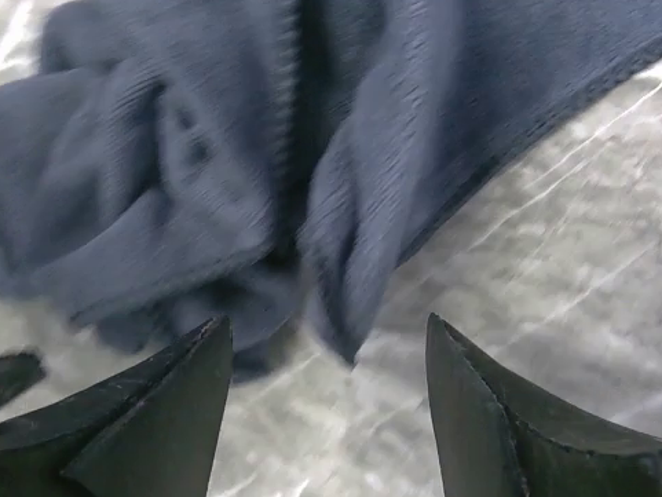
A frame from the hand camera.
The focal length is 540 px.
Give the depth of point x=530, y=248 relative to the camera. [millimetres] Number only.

176

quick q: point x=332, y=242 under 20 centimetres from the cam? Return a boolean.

True

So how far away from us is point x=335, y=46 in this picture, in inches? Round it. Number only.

6

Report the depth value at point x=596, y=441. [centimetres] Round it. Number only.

7

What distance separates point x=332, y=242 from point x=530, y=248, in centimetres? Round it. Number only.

7

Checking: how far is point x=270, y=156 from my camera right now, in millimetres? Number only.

160

